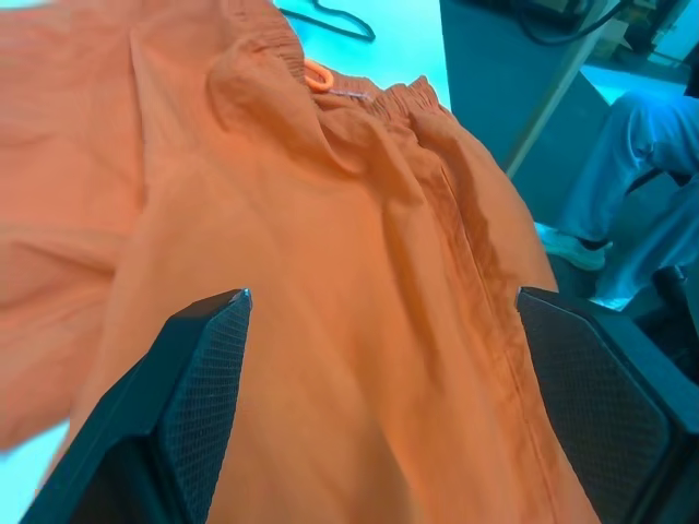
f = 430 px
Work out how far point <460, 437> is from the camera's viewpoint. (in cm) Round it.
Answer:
It's roughly 17 centimeters from the lens.
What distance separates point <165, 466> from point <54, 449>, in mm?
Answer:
About 118 millimeters, straight-line.
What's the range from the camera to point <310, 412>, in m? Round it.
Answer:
0.16 meters, roughly.
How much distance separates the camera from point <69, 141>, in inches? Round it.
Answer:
About 9 inches.
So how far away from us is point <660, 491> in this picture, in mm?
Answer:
That's 61 millimeters.
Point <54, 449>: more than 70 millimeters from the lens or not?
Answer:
Yes.
